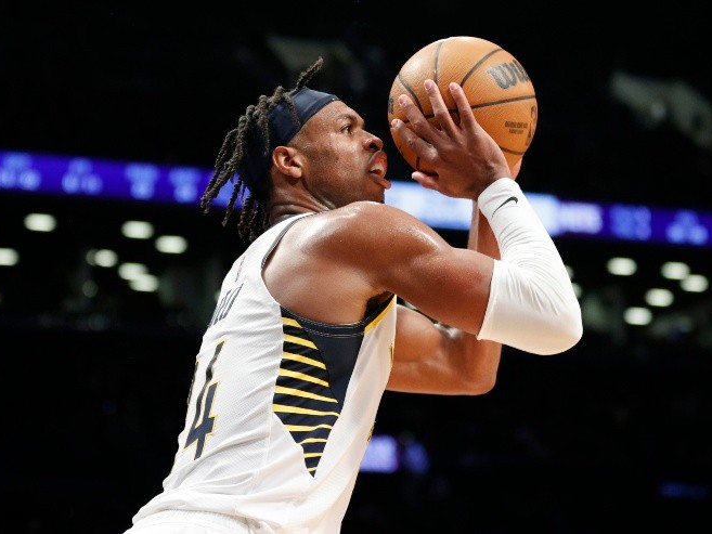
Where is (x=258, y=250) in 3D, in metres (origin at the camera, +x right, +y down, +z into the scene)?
(-0.30, -0.05, 3.33)

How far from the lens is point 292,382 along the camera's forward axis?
3.06 m

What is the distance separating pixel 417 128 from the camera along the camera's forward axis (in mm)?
3349

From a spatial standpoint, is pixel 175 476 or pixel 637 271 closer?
pixel 175 476

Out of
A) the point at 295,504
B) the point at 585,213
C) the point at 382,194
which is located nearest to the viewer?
the point at 295,504

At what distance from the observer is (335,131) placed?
3738 millimetres

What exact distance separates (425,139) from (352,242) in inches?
18.5

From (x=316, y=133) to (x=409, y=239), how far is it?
0.80 m

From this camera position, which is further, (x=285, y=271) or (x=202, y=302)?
(x=202, y=302)

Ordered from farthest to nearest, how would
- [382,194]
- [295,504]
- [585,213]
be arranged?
[585,213] > [382,194] > [295,504]

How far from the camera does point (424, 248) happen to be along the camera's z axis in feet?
10.1

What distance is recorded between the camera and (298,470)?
9.84 ft

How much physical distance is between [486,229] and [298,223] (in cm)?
67

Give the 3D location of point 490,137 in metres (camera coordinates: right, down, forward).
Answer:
(0.42, -0.40, 3.39)

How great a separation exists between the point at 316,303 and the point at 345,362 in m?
0.19

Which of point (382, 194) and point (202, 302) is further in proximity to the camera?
point (202, 302)

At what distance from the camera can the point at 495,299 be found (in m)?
2.99

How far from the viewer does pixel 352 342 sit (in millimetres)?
3151

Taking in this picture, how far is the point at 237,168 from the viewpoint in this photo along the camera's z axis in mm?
3860

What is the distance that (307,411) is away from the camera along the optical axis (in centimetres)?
305

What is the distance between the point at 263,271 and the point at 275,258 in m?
0.05

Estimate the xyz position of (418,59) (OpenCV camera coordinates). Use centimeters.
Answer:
(21, -68, 360)

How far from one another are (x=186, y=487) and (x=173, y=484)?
0.27ft
